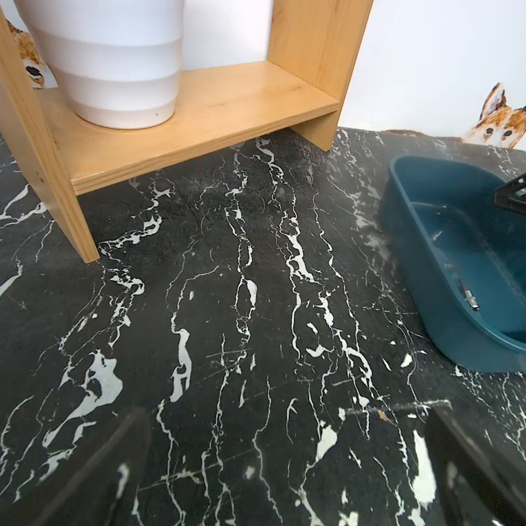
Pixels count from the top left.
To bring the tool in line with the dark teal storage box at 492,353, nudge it right.
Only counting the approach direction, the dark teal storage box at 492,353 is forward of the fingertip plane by 10.6 cm.
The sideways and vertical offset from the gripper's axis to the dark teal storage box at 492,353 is 15.5 cm to the right and 7.5 cm down.
